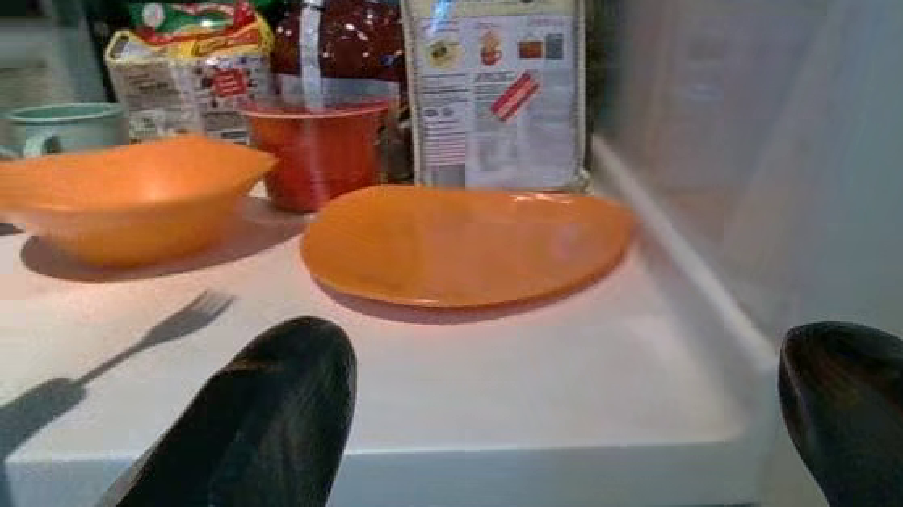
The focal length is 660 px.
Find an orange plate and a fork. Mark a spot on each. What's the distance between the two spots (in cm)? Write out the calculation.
Orange plate: at (537, 244), depth ~ 45.6 cm
Fork: at (210, 304), depth ~ 37.6 cm
Gap across the image ~ 19.4 cm
Depth gap = 45.6 - 37.6 = 8.0 cm
Distance = sqrt(gap across the image**2 + depth gap**2) = sqrt(19.4**2 + 8.0**2) = 21.0 cm
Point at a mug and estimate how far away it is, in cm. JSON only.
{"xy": [49, 129], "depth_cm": 50.0}
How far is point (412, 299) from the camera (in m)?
0.344
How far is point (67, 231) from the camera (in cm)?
37.9
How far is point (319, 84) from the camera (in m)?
0.587
